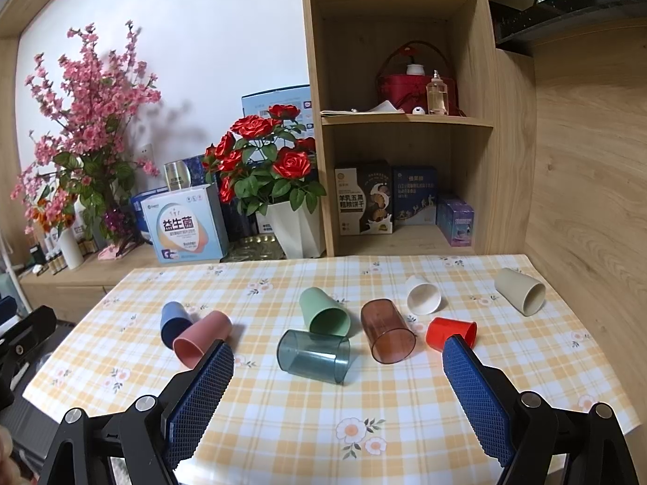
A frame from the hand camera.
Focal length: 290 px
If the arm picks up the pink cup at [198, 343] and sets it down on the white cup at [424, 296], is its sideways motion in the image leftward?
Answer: No
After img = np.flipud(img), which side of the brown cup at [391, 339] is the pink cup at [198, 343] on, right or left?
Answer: Left
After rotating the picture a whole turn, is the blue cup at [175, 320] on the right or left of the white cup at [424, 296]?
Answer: Left
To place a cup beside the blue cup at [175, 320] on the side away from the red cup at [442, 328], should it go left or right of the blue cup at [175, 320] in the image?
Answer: Left
